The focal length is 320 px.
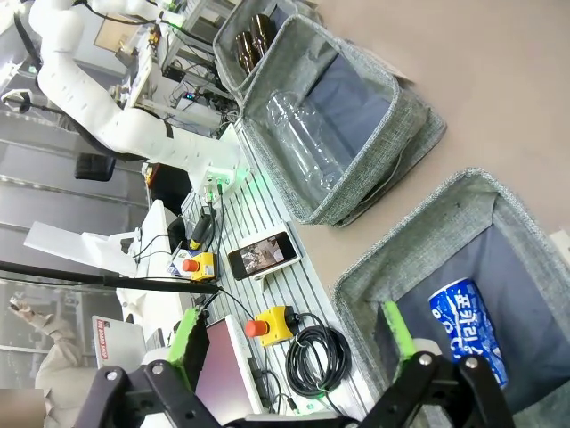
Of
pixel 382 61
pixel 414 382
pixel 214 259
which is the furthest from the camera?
pixel 214 259

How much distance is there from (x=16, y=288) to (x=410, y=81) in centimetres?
317.7

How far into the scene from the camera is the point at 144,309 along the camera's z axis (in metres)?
1.110

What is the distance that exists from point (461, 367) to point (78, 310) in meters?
3.318

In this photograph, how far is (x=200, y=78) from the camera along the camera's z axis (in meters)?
2.161

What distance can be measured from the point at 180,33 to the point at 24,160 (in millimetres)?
2547

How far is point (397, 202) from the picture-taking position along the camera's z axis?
1.344 feet

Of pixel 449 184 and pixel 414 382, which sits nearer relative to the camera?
pixel 414 382

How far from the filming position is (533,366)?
0.237m

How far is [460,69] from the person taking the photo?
35.8 centimetres

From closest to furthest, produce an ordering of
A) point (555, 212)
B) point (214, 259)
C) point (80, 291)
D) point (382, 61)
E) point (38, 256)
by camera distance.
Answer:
1. point (555, 212)
2. point (382, 61)
3. point (214, 259)
4. point (38, 256)
5. point (80, 291)

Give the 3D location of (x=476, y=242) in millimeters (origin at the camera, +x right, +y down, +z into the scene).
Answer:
(214, 26, 316)

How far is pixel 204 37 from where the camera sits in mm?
1972

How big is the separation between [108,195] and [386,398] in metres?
4.072

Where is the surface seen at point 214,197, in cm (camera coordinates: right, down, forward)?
(-21.8, -7.0, 97.7)

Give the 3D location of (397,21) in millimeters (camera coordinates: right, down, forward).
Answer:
(187, -328, 441)

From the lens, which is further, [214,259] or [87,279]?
[214,259]

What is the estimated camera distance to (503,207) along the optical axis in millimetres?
290

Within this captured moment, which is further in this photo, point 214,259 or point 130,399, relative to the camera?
point 214,259

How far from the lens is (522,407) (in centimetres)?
23.3

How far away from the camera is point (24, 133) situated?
9.543 feet

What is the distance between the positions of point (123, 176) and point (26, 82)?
6.419ft

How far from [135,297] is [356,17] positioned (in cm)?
113.8
